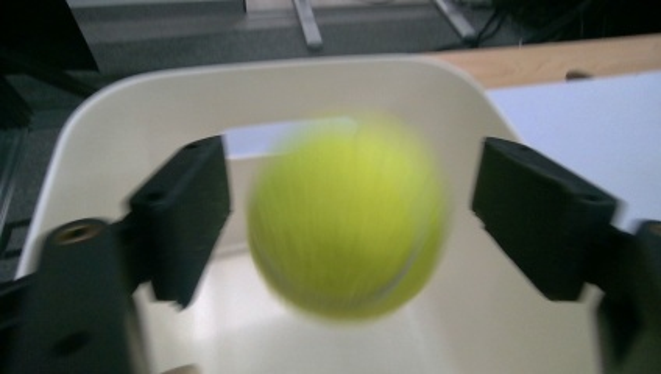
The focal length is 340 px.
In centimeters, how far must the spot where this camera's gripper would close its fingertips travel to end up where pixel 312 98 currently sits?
8.5

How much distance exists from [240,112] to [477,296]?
0.551 ft

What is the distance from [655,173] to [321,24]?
1.542 m

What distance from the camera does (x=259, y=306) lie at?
0.774 feet

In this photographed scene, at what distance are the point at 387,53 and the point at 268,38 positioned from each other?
0.543m

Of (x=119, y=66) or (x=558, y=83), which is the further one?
(x=119, y=66)

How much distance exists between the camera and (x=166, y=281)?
2.93 inches

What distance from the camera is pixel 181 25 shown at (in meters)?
1.497

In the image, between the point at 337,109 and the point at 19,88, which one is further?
the point at 19,88

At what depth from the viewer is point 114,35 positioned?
1415 mm

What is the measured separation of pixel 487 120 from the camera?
0.524 feet

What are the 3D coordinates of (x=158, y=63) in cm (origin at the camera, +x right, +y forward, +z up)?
(-69.1, 135.0, 49.9)

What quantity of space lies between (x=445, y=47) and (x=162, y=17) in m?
1.319

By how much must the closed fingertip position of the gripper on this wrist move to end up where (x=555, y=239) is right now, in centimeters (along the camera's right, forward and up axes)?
(4.5, -3.4, -1.6)

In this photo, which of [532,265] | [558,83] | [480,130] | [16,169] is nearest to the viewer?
[532,265]

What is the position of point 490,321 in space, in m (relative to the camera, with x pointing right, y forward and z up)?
(0.089, 0.187, -0.075)

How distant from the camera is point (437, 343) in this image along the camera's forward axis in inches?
9.07

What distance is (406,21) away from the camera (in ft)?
5.699

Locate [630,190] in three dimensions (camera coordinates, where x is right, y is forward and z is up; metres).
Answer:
(0.298, 0.334, -0.003)

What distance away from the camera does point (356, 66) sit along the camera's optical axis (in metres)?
0.172

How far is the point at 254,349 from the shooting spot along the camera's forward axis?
0.221 meters

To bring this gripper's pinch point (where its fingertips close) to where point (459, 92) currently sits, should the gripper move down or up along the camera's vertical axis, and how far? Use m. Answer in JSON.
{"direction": "up", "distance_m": 0.043}

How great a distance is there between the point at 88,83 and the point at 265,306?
1.405 meters

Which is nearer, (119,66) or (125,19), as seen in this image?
(119,66)

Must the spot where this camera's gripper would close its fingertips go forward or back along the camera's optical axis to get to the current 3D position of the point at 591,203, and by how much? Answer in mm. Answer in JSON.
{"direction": "back", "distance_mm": 38}

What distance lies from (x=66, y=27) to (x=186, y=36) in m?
0.461

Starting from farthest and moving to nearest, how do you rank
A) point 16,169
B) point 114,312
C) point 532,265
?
point 16,169 → point 532,265 → point 114,312
